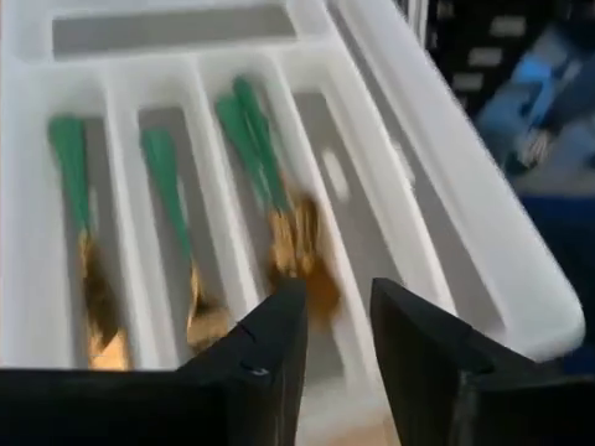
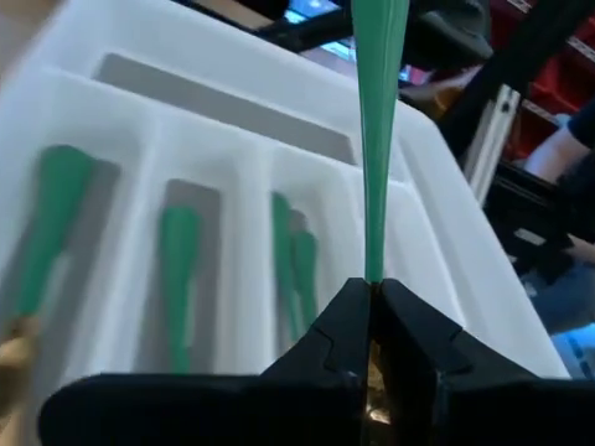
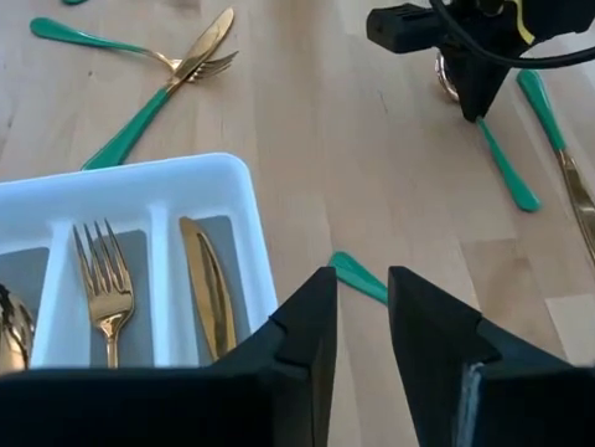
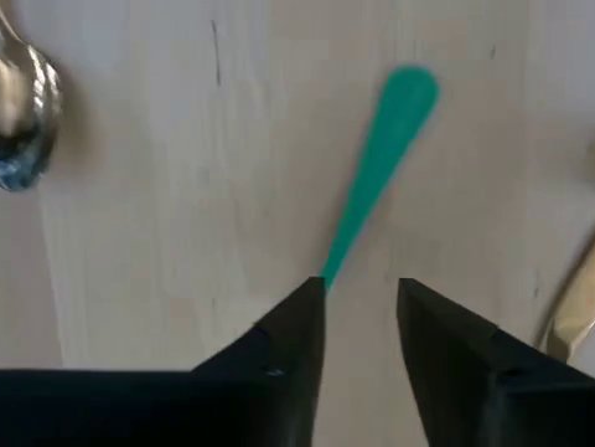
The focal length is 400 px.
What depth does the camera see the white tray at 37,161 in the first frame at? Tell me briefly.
Approximately 10.4 inches.
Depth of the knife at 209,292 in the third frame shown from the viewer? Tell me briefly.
Somewhere near 10.1 inches.
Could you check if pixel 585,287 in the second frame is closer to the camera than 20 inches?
Nope.
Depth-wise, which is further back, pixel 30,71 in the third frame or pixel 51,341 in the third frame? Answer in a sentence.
That's pixel 30,71 in the third frame.
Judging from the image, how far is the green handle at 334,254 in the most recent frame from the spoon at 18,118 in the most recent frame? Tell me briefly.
Roughly 4.9 inches in a straight line.
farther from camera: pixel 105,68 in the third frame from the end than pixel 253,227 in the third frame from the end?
Yep.
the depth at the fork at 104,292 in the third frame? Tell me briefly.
About 10.0 inches.
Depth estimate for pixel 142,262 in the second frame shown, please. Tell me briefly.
Close to 7.8 inches.
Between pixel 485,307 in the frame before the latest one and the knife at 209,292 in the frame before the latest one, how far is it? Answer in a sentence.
The distance is about 7.2 inches.
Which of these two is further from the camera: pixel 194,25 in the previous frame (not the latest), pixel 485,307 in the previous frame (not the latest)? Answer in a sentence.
Pixel 194,25 in the previous frame (not the latest) is further away.
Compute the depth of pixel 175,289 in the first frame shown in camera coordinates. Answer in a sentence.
The depth is 9.7 inches.
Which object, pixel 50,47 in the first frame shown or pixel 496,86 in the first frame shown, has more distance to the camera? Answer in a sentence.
That's pixel 496,86 in the first frame shown.
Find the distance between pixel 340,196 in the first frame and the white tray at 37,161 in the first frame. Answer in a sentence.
It's about 8.2 inches.
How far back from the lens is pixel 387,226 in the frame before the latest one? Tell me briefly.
Looks like 11.5 inches.
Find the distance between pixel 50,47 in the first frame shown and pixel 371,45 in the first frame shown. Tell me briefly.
About 10.7 inches.
